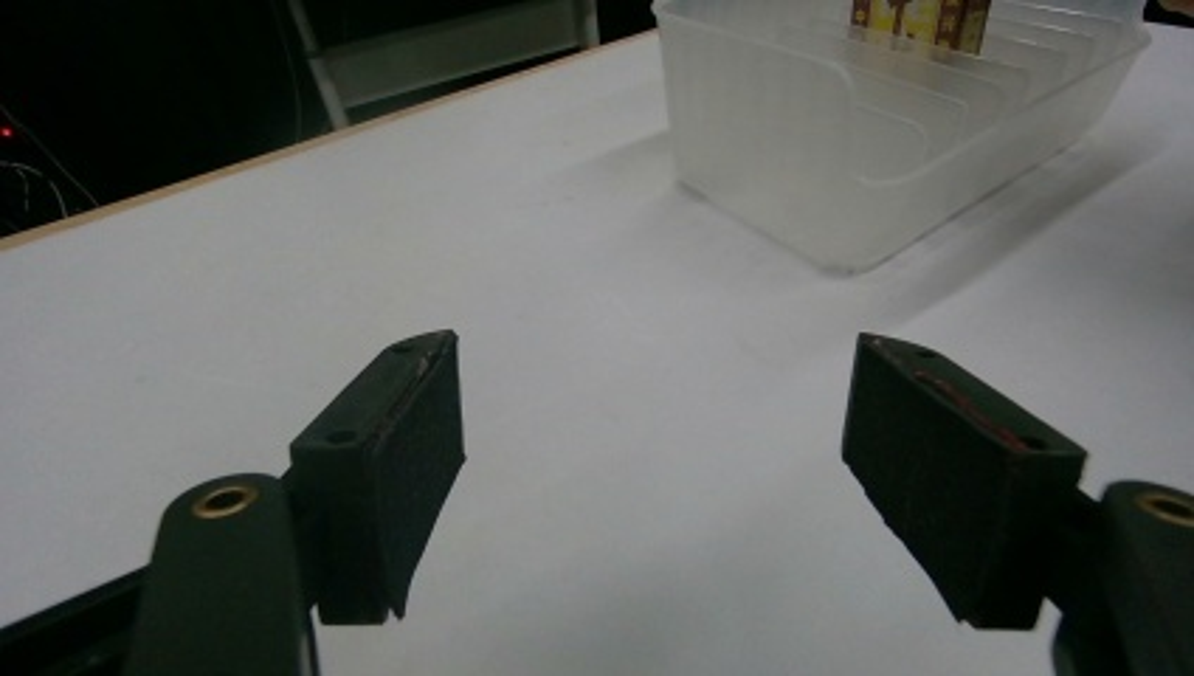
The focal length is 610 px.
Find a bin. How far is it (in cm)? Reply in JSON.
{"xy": [849, 156], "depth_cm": 22.7}
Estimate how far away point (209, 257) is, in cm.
33.5
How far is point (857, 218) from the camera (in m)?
0.248
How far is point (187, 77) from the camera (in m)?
1.407
